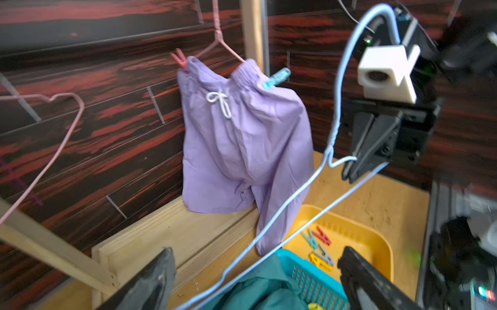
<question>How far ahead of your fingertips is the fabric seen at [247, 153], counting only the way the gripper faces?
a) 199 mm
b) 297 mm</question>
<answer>b</answer>
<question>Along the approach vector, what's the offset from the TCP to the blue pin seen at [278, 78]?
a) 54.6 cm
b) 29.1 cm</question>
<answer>b</answer>
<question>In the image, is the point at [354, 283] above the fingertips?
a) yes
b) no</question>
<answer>b</answer>
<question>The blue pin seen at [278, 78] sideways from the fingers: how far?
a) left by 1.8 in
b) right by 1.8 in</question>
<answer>b</answer>
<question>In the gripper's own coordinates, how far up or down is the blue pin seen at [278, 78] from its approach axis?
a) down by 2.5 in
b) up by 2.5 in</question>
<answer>b</answer>
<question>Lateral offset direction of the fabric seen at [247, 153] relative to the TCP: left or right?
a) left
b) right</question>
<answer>a</answer>
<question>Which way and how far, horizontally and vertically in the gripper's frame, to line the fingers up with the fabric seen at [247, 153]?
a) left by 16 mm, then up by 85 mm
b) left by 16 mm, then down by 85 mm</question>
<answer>b</answer>
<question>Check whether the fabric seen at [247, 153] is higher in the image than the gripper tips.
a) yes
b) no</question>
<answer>a</answer>
